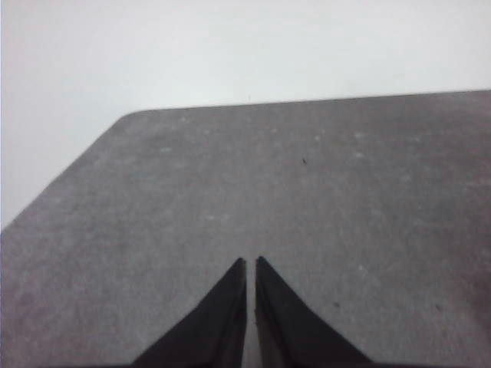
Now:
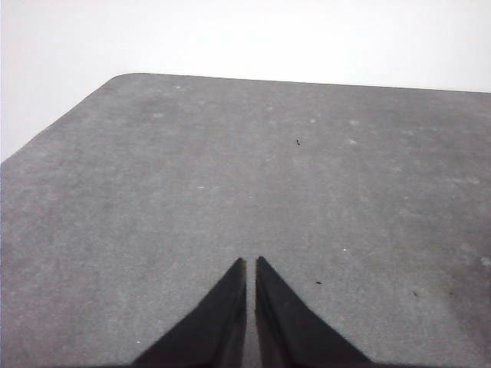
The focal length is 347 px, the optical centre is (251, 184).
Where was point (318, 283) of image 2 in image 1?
[337, 305]
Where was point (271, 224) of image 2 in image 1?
[283, 248]
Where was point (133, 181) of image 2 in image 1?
[145, 218]
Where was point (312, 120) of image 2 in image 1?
[317, 138]
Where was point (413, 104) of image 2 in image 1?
[418, 110]
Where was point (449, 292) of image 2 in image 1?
[474, 302]
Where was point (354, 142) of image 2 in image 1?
[361, 156]
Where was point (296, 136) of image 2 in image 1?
[302, 156]
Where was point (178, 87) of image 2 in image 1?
[183, 119]
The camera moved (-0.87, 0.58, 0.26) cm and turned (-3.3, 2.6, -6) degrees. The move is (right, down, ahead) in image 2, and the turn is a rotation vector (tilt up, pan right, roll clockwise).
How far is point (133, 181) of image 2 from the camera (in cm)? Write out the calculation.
Match in image 1: (145, 218)
Lens distortion: small
Without the rotation = (145, 218) rotated by (3.3, -2.6, 6) degrees = (126, 186)
Parallax in x = 126 - 133 = -7 px, too small to triangulate
Depth by eye ~ 37.6 cm
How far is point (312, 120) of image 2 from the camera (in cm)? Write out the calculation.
Match in image 1: (317, 138)
Lens distortion: small
Without the rotation = (317, 138) rotated by (3.3, -2.6, 6) degrees = (307, 124)
Parallax in x = 307 - 312 = -5 px, too small to triangulate
Depth by eye ~ 54.2 cm
